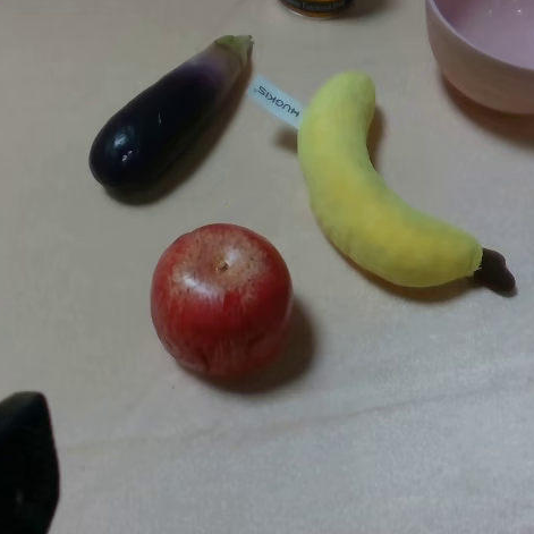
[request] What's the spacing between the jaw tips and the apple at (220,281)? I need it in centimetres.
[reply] Around 21.2 cm.
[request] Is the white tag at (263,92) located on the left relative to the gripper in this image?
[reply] Yes.
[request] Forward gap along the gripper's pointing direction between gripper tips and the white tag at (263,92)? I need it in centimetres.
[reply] Around 34.6 cm.
